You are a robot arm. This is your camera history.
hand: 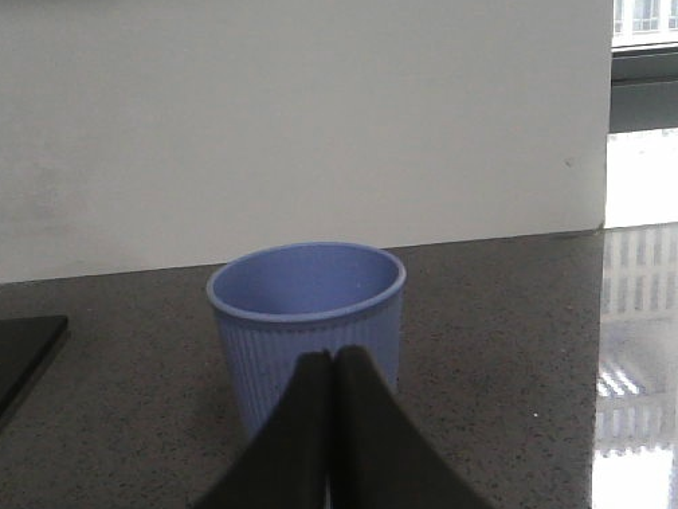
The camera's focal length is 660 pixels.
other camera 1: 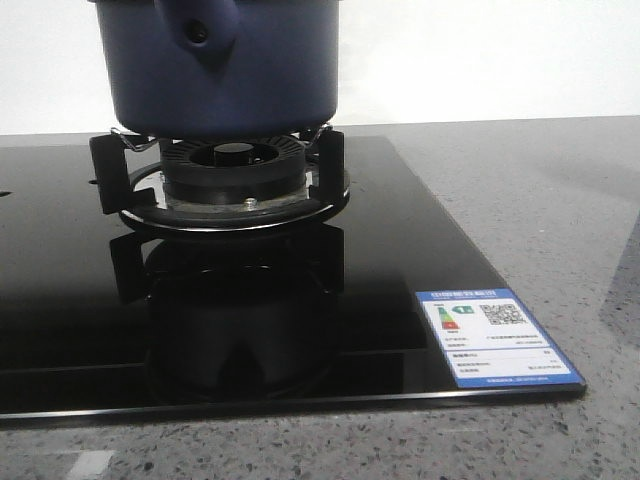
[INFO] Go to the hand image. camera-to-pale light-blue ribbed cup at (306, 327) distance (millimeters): 236
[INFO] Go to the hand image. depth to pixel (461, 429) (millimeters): 342
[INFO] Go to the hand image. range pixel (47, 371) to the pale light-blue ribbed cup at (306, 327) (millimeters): 266
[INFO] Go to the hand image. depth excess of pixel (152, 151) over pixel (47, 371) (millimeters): 129
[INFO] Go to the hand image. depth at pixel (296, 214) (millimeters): 592
